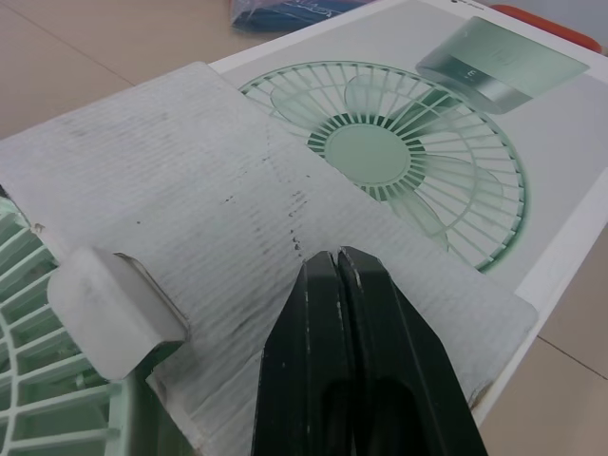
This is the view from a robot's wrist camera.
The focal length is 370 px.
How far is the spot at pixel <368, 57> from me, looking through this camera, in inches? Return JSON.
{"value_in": 6.8}
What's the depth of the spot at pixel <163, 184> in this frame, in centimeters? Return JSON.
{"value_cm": 11.9}
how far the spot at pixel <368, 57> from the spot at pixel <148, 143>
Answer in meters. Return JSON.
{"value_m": 0.107}
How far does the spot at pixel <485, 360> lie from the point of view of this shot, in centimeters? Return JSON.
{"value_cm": 9.1}
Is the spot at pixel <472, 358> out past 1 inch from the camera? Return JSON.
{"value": true}
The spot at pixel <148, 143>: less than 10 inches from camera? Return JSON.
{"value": true}
